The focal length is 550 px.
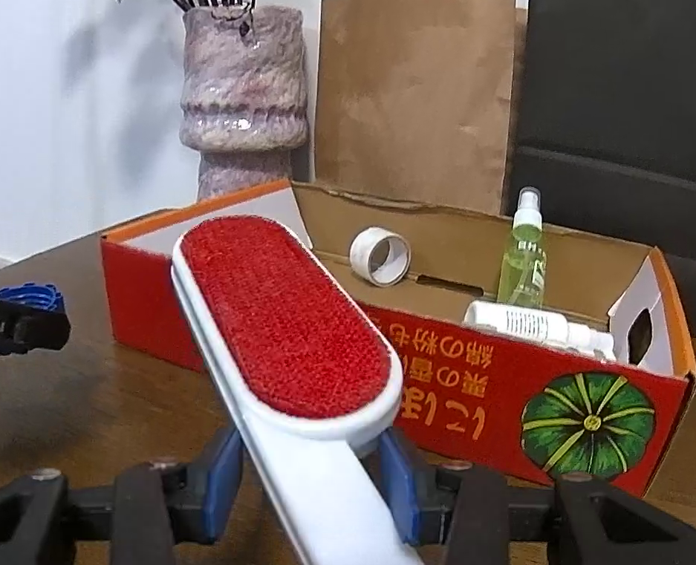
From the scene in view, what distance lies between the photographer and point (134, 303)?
31.7 cm

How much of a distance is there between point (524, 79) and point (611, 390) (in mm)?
297

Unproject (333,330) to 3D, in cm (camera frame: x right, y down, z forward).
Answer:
(-0.4, 1.4, 16.3)

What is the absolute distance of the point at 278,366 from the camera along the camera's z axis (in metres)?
0.150

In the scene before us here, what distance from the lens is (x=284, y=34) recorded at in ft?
1.644

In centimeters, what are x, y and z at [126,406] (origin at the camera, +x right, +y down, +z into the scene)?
(-11.9, 6.6, 27.5)

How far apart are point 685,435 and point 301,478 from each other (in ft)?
0.858

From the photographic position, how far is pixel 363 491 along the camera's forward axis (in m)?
0.123

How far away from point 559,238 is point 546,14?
18.5cm

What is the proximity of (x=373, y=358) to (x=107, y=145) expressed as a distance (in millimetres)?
728

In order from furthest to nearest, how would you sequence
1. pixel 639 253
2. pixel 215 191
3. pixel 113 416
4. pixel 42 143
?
pixel 42 143 → pixel 215 191 → pixel 639 253 → pixel 113 416

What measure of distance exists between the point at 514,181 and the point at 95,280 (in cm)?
36.6

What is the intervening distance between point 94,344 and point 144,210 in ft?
1.498

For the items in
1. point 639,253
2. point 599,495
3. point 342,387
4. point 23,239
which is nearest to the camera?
point 599,495

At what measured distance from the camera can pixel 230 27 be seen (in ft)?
1.572

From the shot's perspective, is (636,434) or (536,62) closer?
(636,434)

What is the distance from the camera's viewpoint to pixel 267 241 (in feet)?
0.668

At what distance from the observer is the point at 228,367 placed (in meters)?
0.152

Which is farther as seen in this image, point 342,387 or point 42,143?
point 42,143

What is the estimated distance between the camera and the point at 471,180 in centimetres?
48.8

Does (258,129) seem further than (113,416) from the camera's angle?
Yes

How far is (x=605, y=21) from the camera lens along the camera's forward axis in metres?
0.377

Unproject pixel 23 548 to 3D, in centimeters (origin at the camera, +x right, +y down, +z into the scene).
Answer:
(-4.3, 3.5, 5.8)
